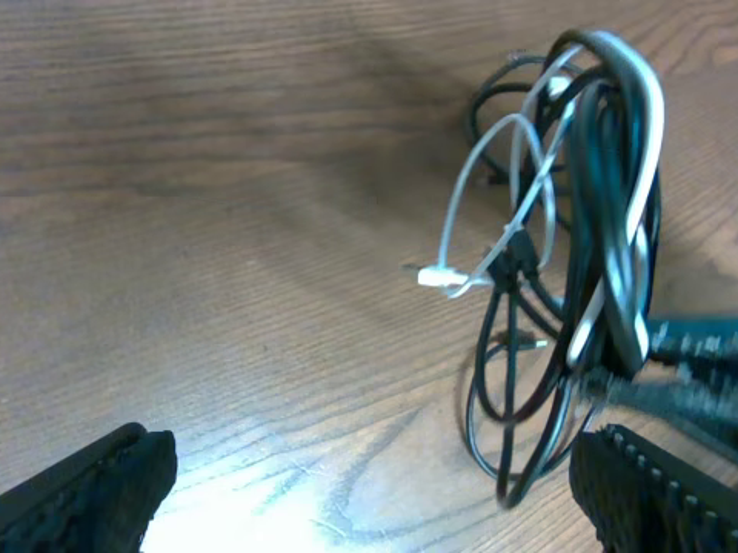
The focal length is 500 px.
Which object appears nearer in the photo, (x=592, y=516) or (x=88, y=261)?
(x=592, y=516)

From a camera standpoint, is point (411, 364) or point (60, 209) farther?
point (411, 364)

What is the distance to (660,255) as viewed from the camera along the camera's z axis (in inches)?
17.36

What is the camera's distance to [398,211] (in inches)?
13.94

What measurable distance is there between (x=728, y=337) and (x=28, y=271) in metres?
0.308

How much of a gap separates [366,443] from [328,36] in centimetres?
28.3

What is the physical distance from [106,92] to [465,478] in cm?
33.4

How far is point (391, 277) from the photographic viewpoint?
34.3cm

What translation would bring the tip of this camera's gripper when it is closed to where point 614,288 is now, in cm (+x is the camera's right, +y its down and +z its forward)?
(5.6, -3.1, 1.9)

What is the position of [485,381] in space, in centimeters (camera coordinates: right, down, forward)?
(8.2, 7.4, 35.1)

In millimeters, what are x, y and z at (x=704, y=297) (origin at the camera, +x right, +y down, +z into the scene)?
(311, 19, 453)

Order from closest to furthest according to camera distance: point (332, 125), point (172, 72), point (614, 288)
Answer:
1. point (614, 288)
2. point (172, 72)
3. point (332, 125)

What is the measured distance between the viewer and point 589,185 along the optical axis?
0.118 metres

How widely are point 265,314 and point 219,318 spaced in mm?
27

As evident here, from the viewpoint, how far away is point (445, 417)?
34.0 centimetres

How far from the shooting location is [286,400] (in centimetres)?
30.5

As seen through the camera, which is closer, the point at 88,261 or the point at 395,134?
the point at 88,261

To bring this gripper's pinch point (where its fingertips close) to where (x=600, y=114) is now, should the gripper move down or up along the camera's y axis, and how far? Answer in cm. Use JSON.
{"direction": "up", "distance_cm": 7.3}

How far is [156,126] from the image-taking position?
304mm

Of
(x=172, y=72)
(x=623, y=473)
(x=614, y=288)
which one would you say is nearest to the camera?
(x=623, y=473)

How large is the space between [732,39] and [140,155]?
2.025ft

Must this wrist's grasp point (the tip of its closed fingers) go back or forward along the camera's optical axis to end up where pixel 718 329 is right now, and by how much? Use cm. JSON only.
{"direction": "forward", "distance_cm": 2.4}

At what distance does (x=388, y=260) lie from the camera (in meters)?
0.345

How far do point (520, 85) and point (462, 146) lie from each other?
0.086 metres

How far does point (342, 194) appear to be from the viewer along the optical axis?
0.341m

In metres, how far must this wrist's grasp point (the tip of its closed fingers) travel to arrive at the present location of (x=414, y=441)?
0.247

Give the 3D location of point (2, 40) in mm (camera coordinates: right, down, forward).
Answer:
(-207, -133, 282)
